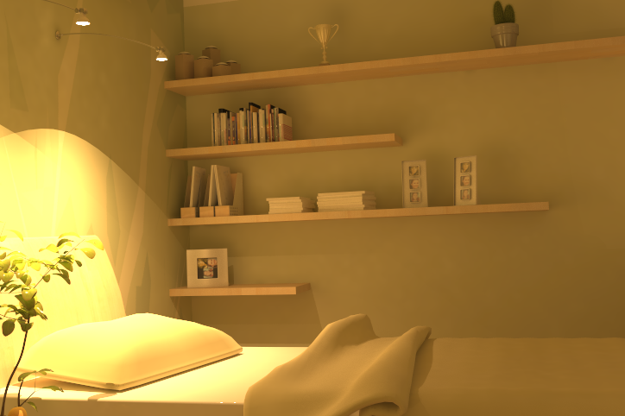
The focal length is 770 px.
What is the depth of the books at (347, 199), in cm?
425.7
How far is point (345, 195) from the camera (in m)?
4.272
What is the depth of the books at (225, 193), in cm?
446.3
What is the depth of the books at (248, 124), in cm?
444.6
